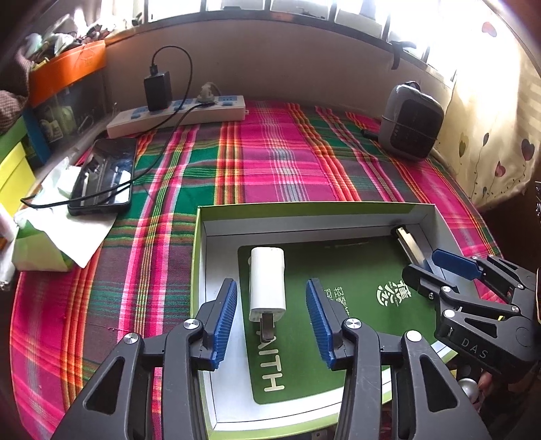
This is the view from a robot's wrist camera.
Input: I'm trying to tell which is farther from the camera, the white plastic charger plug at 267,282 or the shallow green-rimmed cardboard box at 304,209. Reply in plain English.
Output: The shallow green-rimmed cardboard box is deeper.
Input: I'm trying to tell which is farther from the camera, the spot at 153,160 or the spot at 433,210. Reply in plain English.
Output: The spot at 153,160 is deeper.
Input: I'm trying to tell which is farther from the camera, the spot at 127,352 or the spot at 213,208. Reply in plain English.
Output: The spot at 213,208 is deeper.
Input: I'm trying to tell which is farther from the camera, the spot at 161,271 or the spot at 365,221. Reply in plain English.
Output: The spot at 365,221 is deeper.
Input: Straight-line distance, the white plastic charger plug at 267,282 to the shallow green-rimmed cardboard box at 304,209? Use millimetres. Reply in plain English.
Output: Roughly 69 mm.
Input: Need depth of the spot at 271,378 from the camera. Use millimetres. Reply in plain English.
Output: The camera is 107 mm from the spot at 271,378.
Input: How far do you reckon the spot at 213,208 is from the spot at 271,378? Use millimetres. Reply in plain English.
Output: Around 121 mm, point to point.
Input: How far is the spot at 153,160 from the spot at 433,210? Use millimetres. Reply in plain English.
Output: Somewhere around 343 mm.
